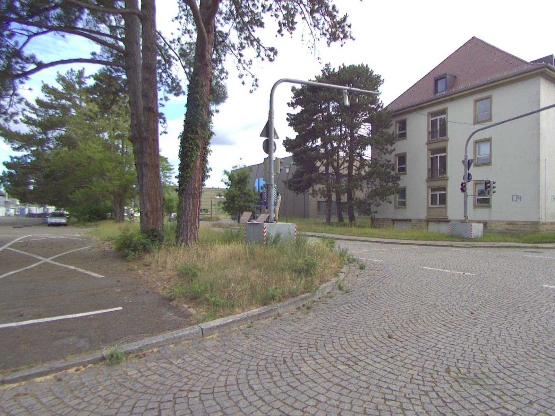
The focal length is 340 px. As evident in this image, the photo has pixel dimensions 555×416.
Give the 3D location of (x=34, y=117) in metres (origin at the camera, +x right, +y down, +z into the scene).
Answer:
(-28.30, -10.18, 40.75)

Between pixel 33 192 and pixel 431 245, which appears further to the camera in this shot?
pixel 33 192

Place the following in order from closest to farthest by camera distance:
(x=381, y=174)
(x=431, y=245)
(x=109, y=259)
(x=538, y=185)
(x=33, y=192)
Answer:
(x=109, y=259), (x=431, y=245), (x=538, y=185), (x=381, y=174), (x=33, y=192)

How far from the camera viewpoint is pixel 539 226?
25.4 m

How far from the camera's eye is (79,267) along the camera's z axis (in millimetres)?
8053

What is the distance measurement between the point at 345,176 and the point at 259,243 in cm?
2427

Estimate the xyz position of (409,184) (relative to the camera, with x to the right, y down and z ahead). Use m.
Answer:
(13.60, -2.26, 34.70)

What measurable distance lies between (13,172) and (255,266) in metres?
39.9

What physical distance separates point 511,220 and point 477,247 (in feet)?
49.9

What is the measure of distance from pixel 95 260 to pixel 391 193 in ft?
107

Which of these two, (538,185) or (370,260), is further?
(538,185)

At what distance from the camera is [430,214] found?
3252 centimetres

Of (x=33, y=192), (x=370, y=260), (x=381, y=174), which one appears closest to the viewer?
(x=370, y=260)

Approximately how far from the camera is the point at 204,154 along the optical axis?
35.3 feet

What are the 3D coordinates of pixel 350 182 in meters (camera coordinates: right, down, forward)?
(6.68, -2.22, 31.10)

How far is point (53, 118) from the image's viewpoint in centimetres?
3943

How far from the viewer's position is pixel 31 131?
132ft

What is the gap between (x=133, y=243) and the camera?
9.85 meters

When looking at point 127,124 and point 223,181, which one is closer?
point 127,124

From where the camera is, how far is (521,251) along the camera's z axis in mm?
13157

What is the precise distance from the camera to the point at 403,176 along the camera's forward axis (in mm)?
35366

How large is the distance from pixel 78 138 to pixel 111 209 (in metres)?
8.50

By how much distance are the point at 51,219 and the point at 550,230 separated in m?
43.7
